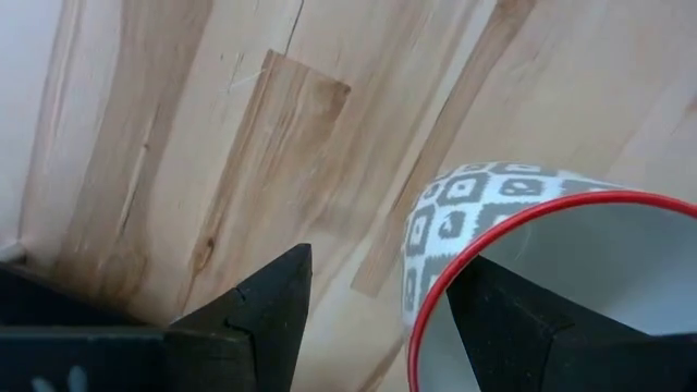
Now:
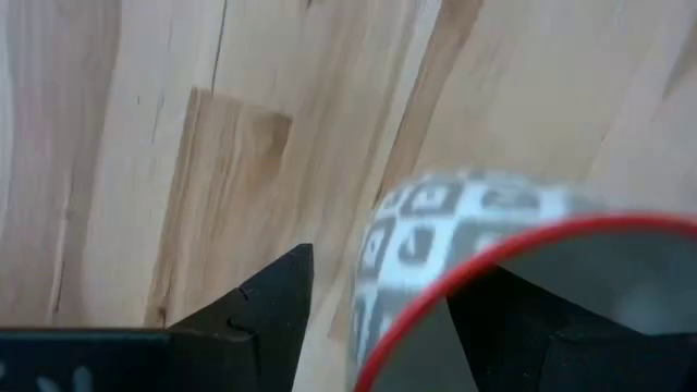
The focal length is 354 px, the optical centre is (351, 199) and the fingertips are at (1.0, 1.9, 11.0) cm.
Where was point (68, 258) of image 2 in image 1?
[141, 181]
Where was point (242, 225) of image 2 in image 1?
[291, 176]
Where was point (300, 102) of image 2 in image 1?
[359, 75]
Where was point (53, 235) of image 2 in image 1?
[133, 161]
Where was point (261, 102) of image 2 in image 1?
[326, 71]
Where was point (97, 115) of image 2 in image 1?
[185, 63]
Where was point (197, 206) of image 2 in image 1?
[257, 152]
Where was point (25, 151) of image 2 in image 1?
[121, 87]
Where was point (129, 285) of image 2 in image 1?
[188, 212]
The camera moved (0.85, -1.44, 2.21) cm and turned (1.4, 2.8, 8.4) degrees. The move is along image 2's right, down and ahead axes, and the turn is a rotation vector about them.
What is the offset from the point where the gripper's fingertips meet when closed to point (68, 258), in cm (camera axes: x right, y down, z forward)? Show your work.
Match in image 1: (141, 181)
Lens distortion: small
Corrected for the turn = (141, 181) rotated by (-1.4, -2.8, -8.4) degrees = (117, 222)
Disparity in x = 117 − 68 = 49 px
Pixels from centre = 117 − 351 = -234 px
Depth = (focal length × move right − pixels from centre × move ahead) / disparity = (354 × 0.85 − (-234) × 2.21) / 49 = (300.9 − (-517.14)) / 49 = 818.04 / 49 = 16.7 cm
Right of the camera ≈ -13.6 cm
Down from the camera ≈ 2.9 cm
Offset = (right, down, depth) − fingertips = (-13.6, 2.9, 16.7) − (1.0, 1.9, 11.0) = (-14.6, 1.0, 5.7) cm
Between the fingers? no
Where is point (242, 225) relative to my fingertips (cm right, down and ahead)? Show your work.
Match in image 1: (291, 176)
Lens distortion: small
Corrected for the turn = (291, 176) rotated by (-1.4, -2.8, -8.4) degrees = (271, 195)
Disparity in y = 195 − 225 = -30 px
Pixels from centre = 195 − 199 = -4 px
Depth = (focal length × move down − pixels from centre × move ahead) / disparity = (354 × (-1.44) − (-4) × 2.21) / (-30) = (-509.76 − (-8.84)) / (-30) = -500.92 / (-30) = 16.7 cm
Right of the camera = (x − centre x) × depth / focal length = (242 − 351) × 16.7 / 354 = -5.1 cm
Down from the camera = (y − centre y) × depth / focal length = (225 − 199) × 16.7 / 354 = 1.2 cm
Offset = (right, down, depth) − fingertips = (-5.1, 1.2, 16.7) − (1.0, 1.9, 11.0) = (-6.1, -0.7, 5.7) cm
Between the fingers? no
